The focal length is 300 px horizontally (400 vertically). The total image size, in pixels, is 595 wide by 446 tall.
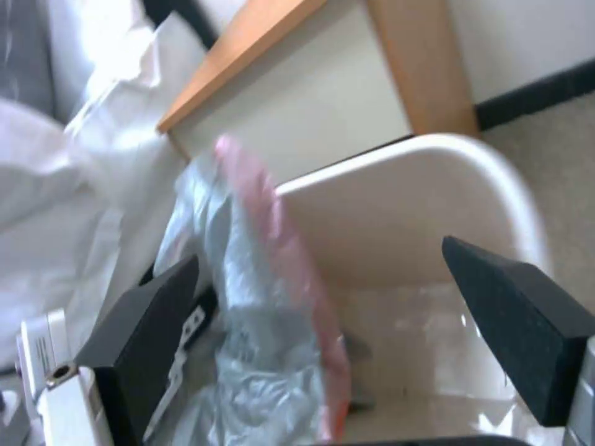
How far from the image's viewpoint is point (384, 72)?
0.33m

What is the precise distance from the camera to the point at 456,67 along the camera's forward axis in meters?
0.56

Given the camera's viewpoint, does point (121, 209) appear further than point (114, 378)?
Yes

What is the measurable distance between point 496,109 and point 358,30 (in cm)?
49.4

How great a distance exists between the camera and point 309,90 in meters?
0.37

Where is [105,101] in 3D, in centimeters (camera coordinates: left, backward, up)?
(34.2, -53.8, 16.6)

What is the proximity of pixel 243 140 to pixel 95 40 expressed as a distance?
38.4cm

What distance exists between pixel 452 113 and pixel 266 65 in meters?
0.31

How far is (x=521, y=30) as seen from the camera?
0.55 m

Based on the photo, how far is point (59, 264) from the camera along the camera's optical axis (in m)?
0.40

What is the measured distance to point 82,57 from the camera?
1.944ft

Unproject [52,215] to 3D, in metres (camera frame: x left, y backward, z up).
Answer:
(0.319, -0.393, 0.010)

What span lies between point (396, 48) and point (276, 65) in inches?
5.41

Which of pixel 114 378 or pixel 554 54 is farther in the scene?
pixel 554 54

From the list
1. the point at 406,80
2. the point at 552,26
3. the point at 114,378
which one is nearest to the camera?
the point at 114,378

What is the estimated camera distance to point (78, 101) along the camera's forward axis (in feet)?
2.00

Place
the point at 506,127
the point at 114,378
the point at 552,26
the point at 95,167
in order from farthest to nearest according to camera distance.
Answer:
the point at 506,127 → the point at 552,26 → the point at 95,167 → the point at 114,378

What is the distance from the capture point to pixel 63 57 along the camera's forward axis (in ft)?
1.95

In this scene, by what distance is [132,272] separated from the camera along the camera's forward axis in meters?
0.49

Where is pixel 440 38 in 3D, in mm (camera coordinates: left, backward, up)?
(-232, -483, 226)

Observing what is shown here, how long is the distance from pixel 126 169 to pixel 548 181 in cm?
73.7

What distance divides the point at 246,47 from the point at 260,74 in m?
0.03

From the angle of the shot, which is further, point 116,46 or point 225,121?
point 116,46
